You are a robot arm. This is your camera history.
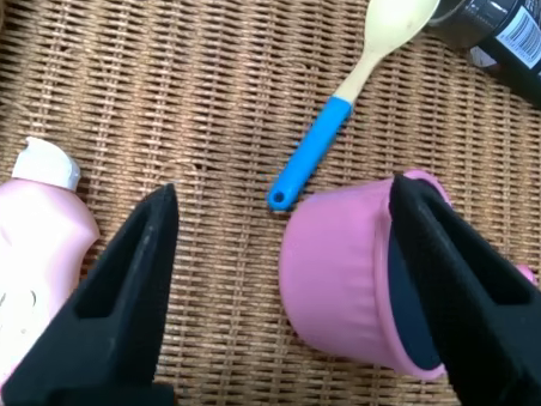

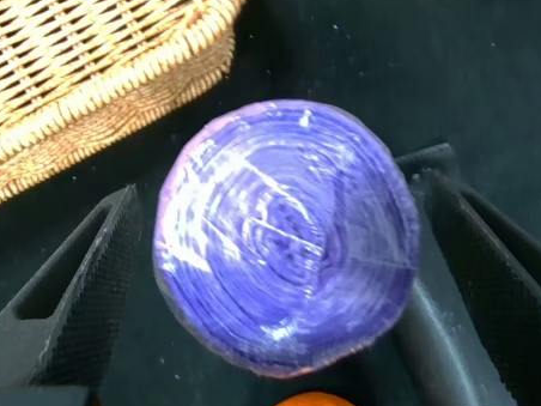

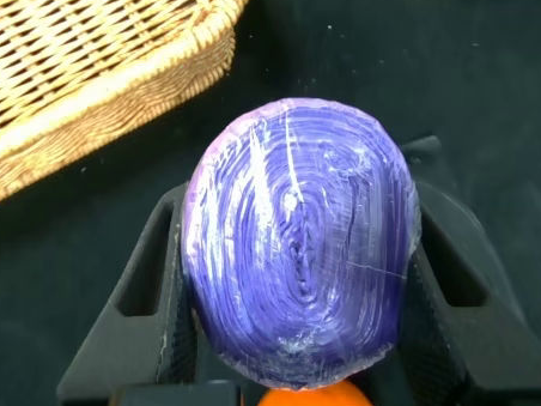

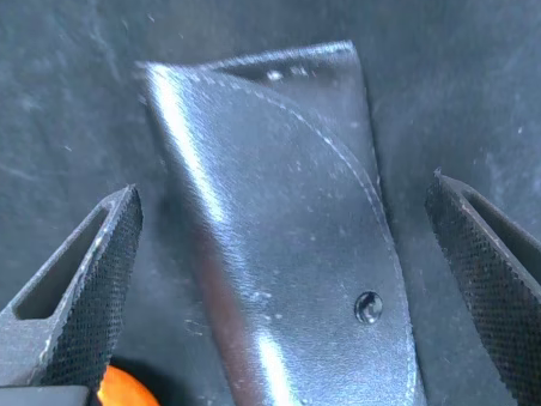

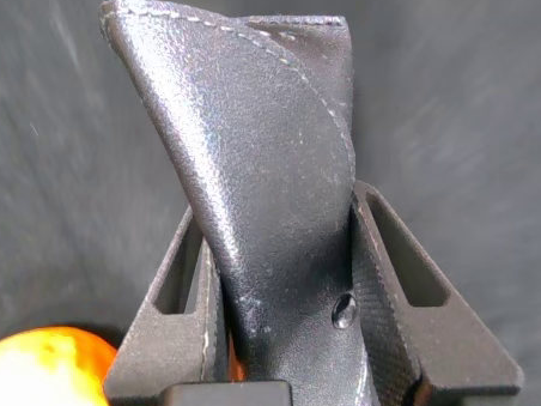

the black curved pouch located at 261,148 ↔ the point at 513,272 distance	16.2 centimeters
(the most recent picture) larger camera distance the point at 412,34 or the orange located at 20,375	the point at 412,34
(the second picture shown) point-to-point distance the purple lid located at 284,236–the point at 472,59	17.1 centimeters
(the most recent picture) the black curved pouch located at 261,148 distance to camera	11.3 centimeters
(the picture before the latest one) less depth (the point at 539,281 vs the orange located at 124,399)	the point at 539,281
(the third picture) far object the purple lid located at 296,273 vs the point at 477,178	the point at 477,178
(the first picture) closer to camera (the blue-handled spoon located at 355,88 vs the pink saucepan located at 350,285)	the pink saucepan
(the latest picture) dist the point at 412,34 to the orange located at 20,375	19.5 centimeters
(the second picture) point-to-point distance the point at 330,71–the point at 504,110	9.4 centimeters
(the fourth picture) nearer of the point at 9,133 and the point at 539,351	the point at 539,351
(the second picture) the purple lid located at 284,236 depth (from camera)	8.5 centimeters
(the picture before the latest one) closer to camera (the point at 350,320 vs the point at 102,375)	the point at 102,375
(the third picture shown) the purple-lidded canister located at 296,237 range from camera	8.0 centimeters
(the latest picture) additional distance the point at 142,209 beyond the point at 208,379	6.7 centimeters
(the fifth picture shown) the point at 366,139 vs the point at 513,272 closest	the point at 366,139
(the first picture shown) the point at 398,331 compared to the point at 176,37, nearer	the point at 398,331
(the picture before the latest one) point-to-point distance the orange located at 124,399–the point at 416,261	11.5 centimeters
